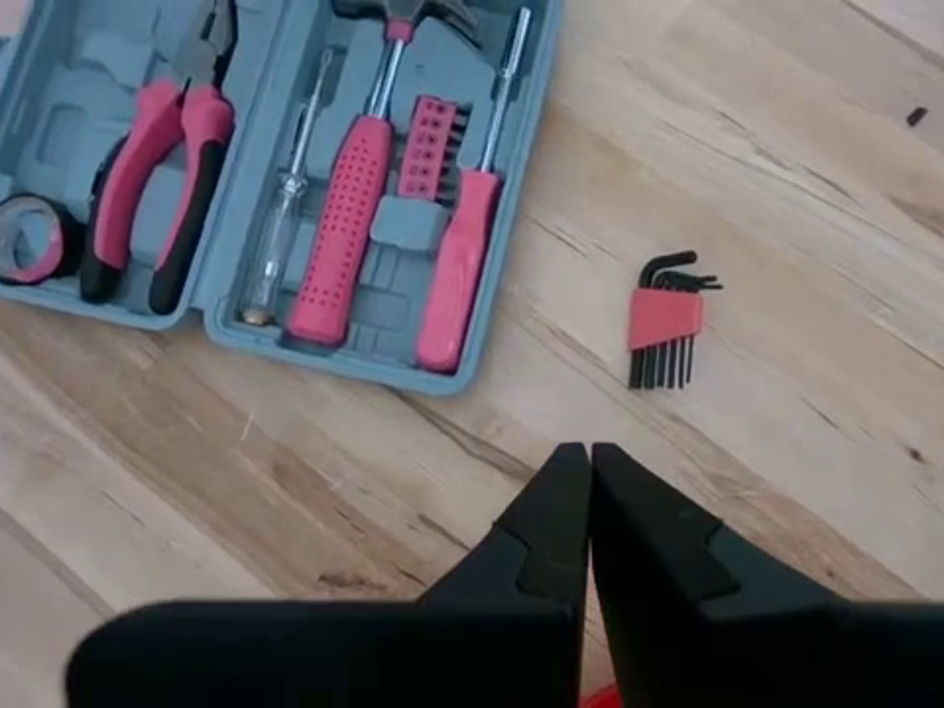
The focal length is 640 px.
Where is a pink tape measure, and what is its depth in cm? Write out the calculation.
Position in the image: (34, 233)
Opposite edges: (31, 195), (31, 284)
Size in the image = 284 - 195 = 89 px
Real size ≈ 4.2 cm
Distance from the camera = focal length × real size / size in the image = 640 × 4.2 / 89 = 30.2 cm
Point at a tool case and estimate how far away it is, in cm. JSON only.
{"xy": [59, 77], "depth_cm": 31.3}
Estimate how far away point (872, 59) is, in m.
0.31
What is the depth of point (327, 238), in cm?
28.3
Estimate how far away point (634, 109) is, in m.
0.31
